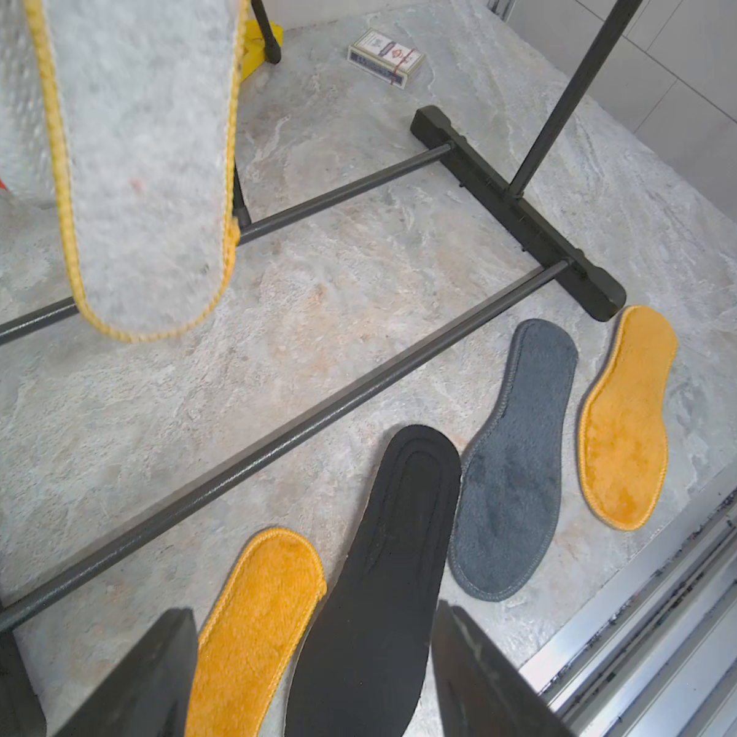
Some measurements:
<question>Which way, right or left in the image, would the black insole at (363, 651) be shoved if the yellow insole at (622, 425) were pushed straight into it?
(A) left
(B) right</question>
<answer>(A) left</answer>
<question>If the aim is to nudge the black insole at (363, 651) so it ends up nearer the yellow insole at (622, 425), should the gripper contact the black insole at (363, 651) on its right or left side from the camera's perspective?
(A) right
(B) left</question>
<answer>(B) left</answer>
